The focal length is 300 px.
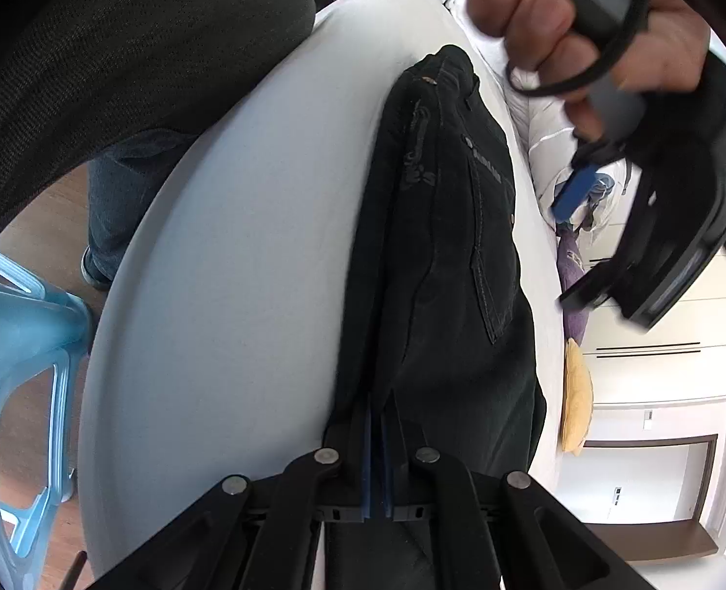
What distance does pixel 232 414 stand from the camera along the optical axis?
9.1 cm

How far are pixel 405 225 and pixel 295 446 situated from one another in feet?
0.36

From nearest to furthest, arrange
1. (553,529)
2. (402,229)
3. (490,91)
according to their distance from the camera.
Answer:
(553,529), (402,229), (490,91)

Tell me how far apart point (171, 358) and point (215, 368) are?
0.02 metres

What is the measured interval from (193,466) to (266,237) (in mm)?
87

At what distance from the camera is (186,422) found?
0.259 ft

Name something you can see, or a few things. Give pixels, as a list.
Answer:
- light blue plastic chair (21, 351)

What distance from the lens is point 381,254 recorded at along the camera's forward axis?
0.14 metres

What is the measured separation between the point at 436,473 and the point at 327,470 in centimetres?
2.8

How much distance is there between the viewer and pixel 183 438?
77 mm

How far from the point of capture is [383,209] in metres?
0.15

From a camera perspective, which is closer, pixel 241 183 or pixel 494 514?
pixel 494 514

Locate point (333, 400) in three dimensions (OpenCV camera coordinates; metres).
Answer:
(-0.012, 0.044, 0.121)

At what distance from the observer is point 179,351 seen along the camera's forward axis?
8.2cm

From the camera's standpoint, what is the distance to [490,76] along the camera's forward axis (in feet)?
2.05

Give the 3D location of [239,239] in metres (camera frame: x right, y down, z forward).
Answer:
(-0.044, -0.020, 0.102)

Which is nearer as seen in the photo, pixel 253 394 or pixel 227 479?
pixel 227 479

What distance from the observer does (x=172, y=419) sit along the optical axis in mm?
76
